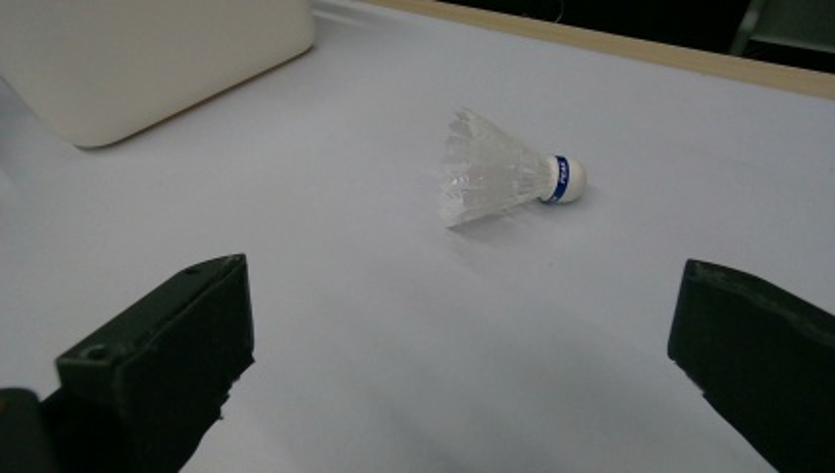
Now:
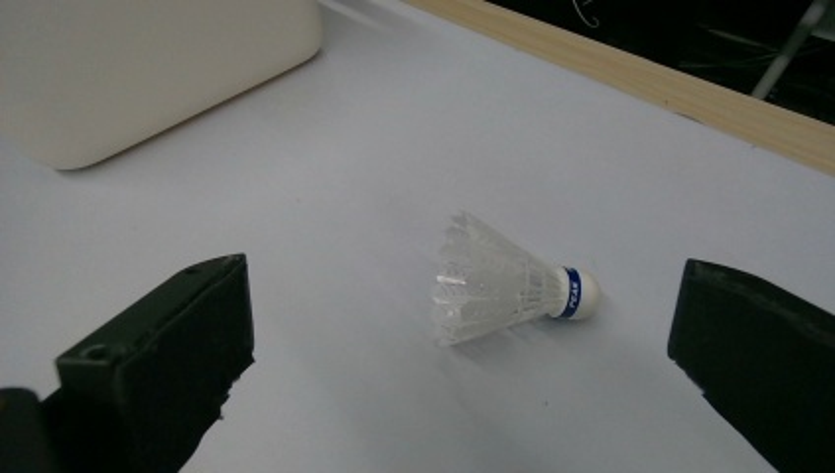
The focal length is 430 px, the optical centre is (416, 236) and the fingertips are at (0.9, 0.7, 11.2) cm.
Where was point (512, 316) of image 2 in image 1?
[508, 199]
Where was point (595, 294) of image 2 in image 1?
[582, 177]
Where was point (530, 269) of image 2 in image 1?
[524, 158]
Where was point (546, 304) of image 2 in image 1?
[538, 189]
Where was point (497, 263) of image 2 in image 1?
[492, 153]
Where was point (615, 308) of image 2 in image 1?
[603, 194]
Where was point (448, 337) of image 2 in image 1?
[452, 219]
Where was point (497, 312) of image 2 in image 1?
[495, 197]
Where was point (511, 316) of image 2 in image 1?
[507, 199]
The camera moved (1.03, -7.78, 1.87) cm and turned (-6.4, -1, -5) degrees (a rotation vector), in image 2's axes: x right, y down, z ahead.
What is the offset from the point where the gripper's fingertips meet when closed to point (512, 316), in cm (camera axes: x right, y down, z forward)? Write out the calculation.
Match in image 1: (508, 199)
Lens distortion: small
With the camera's turn undone = (508, 199) rotated by (6.4, 1, 5) degrees = (522, 158)
Parallax in y = 158 - 316 = -158 px
Pixels from centre = 158 - 236 = -78 px
Depth = (focal length * move down - pixels from centre * move ahead) / parallax = (430 * (-7.78) - (-78) * 1.87) / (-158) = (-3345.4 - (-145.86)) / (-158) = -3199.54 / (-158) = 20.3 cm
Right of the camera = (x - centre x) * depth / focal length = (512 - 416) * 20.3 / 430 = 4.5 cm
Down from the camera = (y - centre y) * depth / focal length = (316 - 236) * 20.3 / 430 = 3.8 cm
Offset = (right, down, depth) - fingertips = (4.5, 3.8, 20.3) - (0.9, 0.7, 11.2) = (3.6, 3.1, 9.1) cm
Between the fingers? no
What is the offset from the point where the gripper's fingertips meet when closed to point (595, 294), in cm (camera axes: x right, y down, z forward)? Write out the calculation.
Match in image 1: (582, 177)
Lens distortion: small
With the camera's turn undone = (582, 177) rotated by (6.4, 1, 5) degrees = (601, 142)
Parallax in y = 142 - 294 = -152 px
Pixels from centre = 142 - 236 = -94 px
Depth = (focal length * move down - pixels from centre * move ahead) / parallax = (430 * (-7.78) - (-94) * 1.87) / (-152) = (-3345.4 - (-175.78)) / (-152) = -3169.62 / (-152) = 20.9 cm
Right of the camera = (x - centre x) * depth / focal length = (595 - 416) * 20.9 / 430 = 8.7 cm
Down from the camera = (y - centre y) * depth / focal length = (294 - 236) * 20.9 / 430 = 2.8 cm
Offset = (right, down, depth) - fingertips = (8.7, 2.8, 20.9) - (0.9, 0.7, 11.2) = (7.8, 2.1, 9.7) cm
Between the fingers? no
